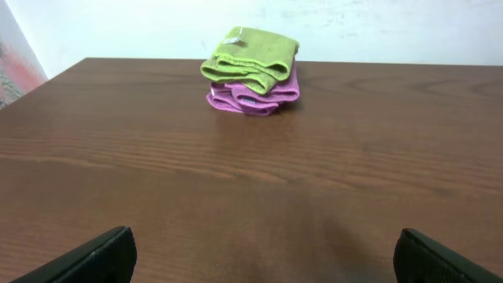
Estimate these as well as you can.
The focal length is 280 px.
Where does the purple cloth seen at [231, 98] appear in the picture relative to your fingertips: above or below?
above

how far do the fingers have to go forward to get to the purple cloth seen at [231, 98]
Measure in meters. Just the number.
0.34

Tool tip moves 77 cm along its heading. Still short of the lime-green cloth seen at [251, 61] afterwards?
no

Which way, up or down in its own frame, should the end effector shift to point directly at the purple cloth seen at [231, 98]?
down

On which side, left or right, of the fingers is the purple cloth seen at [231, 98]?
left

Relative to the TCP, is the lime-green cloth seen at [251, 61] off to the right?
no

